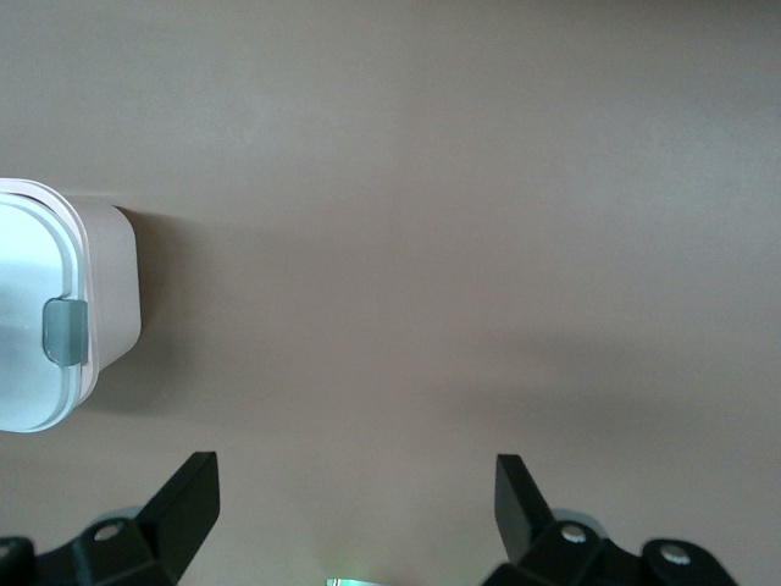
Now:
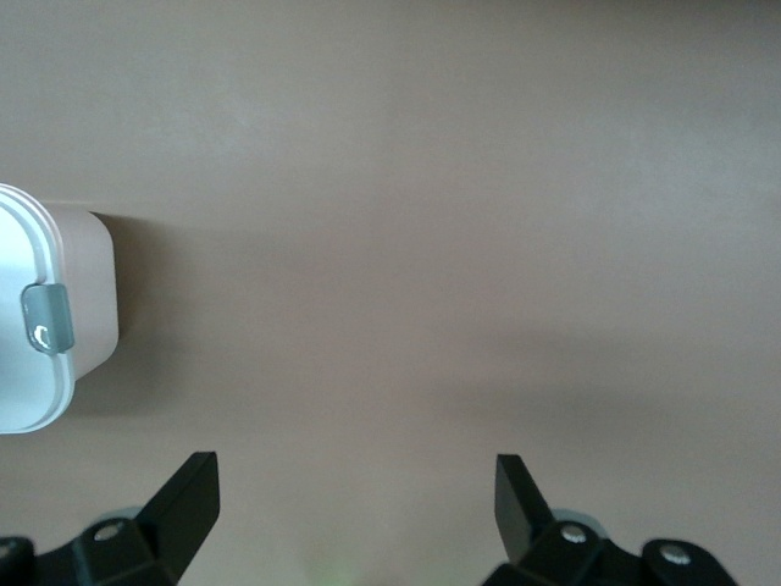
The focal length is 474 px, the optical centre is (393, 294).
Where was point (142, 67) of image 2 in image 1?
[164, 62]
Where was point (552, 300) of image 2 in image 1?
[571, 295]
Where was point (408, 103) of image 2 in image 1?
[427, 96]
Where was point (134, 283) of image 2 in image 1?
[156, 276]
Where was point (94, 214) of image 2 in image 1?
[118, 208]
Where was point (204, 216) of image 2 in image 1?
[224, 210]
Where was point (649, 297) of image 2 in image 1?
[670, 292]
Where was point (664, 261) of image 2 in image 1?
[685, 256]
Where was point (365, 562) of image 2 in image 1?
[381, 555]
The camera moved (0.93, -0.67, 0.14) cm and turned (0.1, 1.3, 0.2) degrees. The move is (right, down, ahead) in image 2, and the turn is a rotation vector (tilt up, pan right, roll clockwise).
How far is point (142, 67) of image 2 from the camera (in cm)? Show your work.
In image 1: (164, 62)
Lens distortion: small
Without the rotation = (164, 62) rotated by (-0.1, -1.3, -0.2) degrees = (150, 61)
Shift in x = 150 - 142 = 8 px, too small to triangulate
Estimated depth: about 53.8 cm
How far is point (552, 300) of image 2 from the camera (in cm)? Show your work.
In image 1: (571, 295)
Lens distortion: small
Without the rotation = (571, 295) rotated by (-0.1, -1.3, -0.2) degrees = (559, 295)
Shift in x = 559 - 552 = 7 px, too small to triangulate
Estimated depth: about 58.8 cm
